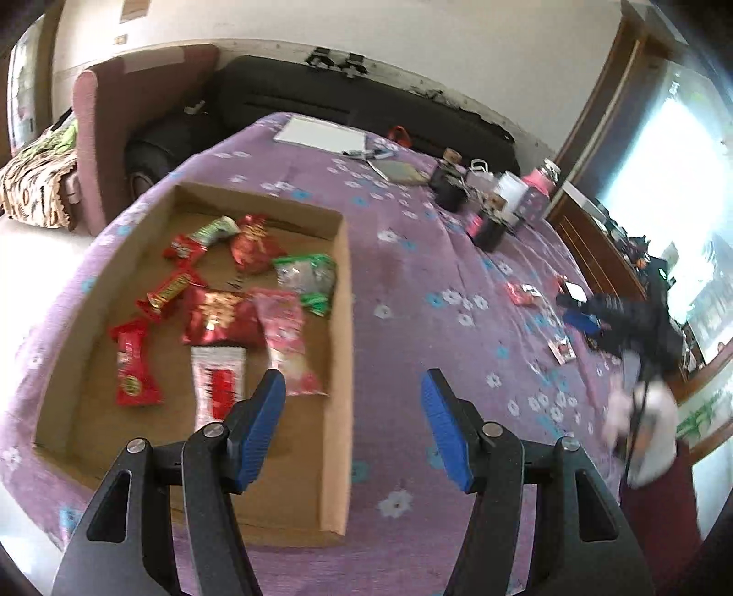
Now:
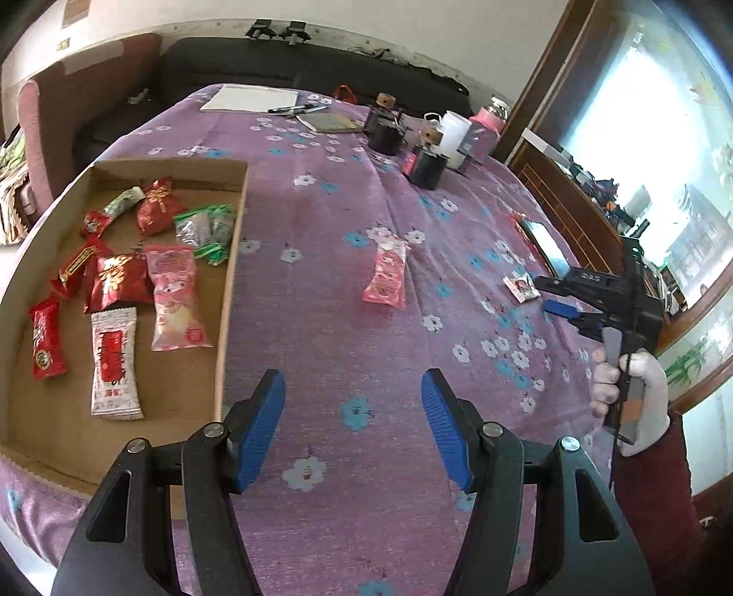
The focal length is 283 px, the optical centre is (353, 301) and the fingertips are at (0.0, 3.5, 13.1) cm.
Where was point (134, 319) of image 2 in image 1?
[242, 359]
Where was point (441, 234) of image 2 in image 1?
[500, 298]
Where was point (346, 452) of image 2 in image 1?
[429, 487]
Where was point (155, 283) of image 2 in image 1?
[266, 327]
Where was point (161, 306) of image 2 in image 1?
[276, 351]
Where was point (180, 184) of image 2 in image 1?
[270, 222]
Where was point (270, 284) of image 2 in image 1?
[368, 339]
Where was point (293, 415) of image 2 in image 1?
[389, 456]
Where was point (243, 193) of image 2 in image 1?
[342, 247]
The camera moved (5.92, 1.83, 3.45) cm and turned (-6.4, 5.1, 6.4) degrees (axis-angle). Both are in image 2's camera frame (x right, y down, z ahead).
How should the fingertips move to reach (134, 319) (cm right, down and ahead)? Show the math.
Same point in image 1: (242, 359)
Lens distortion: too large to triangulate
Estimated depth ≈ 15.2 cm
Right of the camera ≈ -15.1 cm
Down from the camera ≈ 1.3 cm
Offset = (right, down, depth) − fingertips = (-15.1, 1.3, 15.2) − (0.0, 3.5, 13.1) = (-15.1, -2.2, 2.1) cm
Is that point where the fingertips would close? no
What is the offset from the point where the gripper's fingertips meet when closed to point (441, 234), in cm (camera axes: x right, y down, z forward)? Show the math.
Same point in image 1: (500, 298)
Lens distortion: too large to triangulate
Estimated depth ≈ 34.1 cm
Right of the camera ≈ 11.3 cm
Down from the camera ≈ -8.5 cm
Offset = (right, down, depth) − fingertips = (11.3, -8.5, 34.1) − (0.0, 3.5, 13.1) = (11.3, -12.0, 21.0) cm
Is that point where the fingertips would close? no
